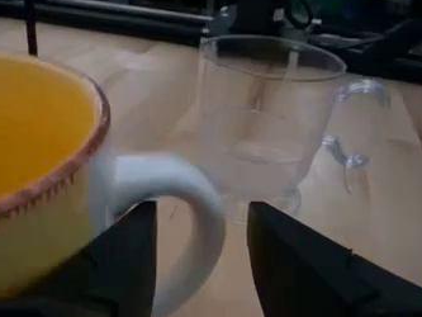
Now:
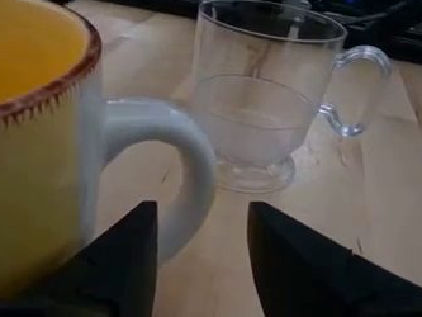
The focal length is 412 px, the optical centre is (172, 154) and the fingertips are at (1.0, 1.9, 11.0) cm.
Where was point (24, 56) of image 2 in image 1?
[36, 113]
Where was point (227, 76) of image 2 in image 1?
[230, 111]
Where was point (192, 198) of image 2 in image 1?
[203, 251]
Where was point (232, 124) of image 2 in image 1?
[237, 159]
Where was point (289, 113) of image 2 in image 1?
[293, 146]
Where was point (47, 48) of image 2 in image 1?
[60, 108]
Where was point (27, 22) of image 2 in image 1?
[39, 84]
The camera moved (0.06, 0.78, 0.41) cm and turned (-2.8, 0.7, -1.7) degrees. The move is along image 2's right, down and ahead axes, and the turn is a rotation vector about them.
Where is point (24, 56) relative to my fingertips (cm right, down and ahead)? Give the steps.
In image 1: (36, 113)
Lens distortion: small
Without the rotation = (36, 113) rotated by (2.8, -0.7, 1.7) degrees = (31, 88)
Shift in y = 88 − 56 = 32 px
Pixels from centre = 88 − 154 = -66 px
Depth = (focal length × move down − pixels from centre × move ahead) / shift = (412 × 0.78 − (-66) × 0.41) / 32 = (321.36 − (-27.06)) / 32 = 348.42 / 32 = 10.9 cm
Right of the camera = (x − centre x) × depth / focal length = (24 − 172) × 10.9 / 412 = -3.9 cm
Down from the camera = (y − centre y) × depth / focal length = (56 − 154) × 10.9 / 412 = -2.6 cm
Offset = (right, down, depth) − fingertips = (-3.9, -2.6, 10.9) − (1.0, 1.9, 11.0) = (-4.9, -4.5, -0.1) cm
Between the fingers? no
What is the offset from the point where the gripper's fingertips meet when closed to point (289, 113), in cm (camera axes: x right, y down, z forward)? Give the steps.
In image 1: (293, 146)
Lens distortion: small
Without the rotation = (293, 146) rotated by (2.8, -0.7, 1.7) degrees = (288, 129)
Shift in y = 129 − 113 = 16 px
Pixels from centre = 129 − 154 = -25 px
Depth = (focal length × move down − pixels from centre × move ahead) / shift = (412 × 0.78 − (-25) × 0.41) / 16 = (321.36 − (-10.25)) / 16 = 331.61 / 16 = 20.7 cm
Right of the camera = (x − centre x) × depth / focal length = (289 − 172) × 20.7 / 412 = 5.9 cm
Down from the camera = (y − centre y) × depth / focal length = (113 − 154) × 20.7 / 412 = -2.1 cm
Offset = (right, down, depth) − fingertips = (5.9, -2.1, 20.7) − (1.0, 1.9, 11.0) = (4.9, -4.0, 9.7) cm
Between the fingers? no
